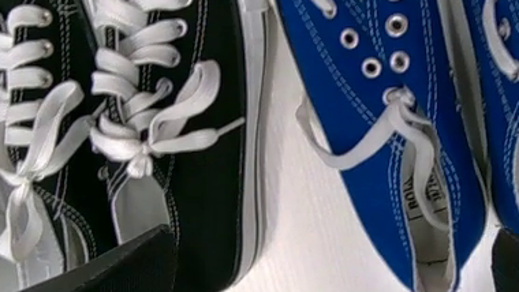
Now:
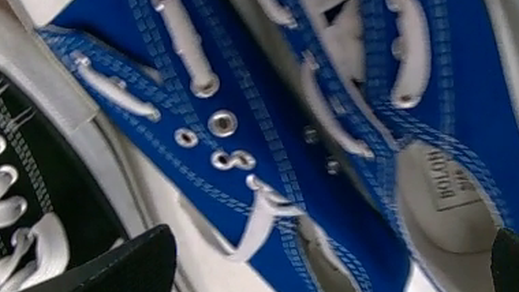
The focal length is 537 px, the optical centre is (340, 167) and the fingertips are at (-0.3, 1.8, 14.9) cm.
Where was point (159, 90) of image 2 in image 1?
out of view
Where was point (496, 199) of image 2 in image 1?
out of view
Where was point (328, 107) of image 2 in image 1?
[497, 28]
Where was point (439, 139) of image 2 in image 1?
out of view
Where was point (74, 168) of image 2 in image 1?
[233, 43]
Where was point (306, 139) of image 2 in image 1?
[449, 71]
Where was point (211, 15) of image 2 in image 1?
out of view
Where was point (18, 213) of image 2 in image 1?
[172, 63]
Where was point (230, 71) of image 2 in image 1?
out of view
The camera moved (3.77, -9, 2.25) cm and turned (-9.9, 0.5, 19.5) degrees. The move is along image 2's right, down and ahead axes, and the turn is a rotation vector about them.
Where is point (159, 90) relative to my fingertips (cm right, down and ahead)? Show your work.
Match in image 1: out of view, so can't triangulate
Estimated depth ~ 21.1 cm
Right of the camera = (x - centre x) * depth / focal length = (159 - 340) * 21.1 / 537 = -7.1 cm
Down from the camera = (y - centre y) * depth / focal length = (90 - 167) * 21.1 / 537 = -3.0 cm
From the fingertips = (right, down, depth) - fingertips = (-7.1, -3.0, 21.1) - (-0.3, 1.8, 14.9) = (-6.8, -4.8, 6.2) cm
Between the fingers? no
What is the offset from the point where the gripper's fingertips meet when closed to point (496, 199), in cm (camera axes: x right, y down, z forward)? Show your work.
Match in image 1: out of view, so can't triangulate
Estimated depth ~ 20.9 cm
Right of the camera = (x - centre x) * depth / focal length = (496 - 340) * 20.9 / 537 = 6.1 cm
Down from the camera = (y - centre y) * depth / focal length = (199 - 167) * 20.9 / 537 = 1.2 cm
From the fingertips = (right, down, depth) - fingertips = (6.1, 1.2, 20.9) - (-0.3, 1.8, 14.9) = (6.4, -0.6, 6.0) cm
Between the fingers? no
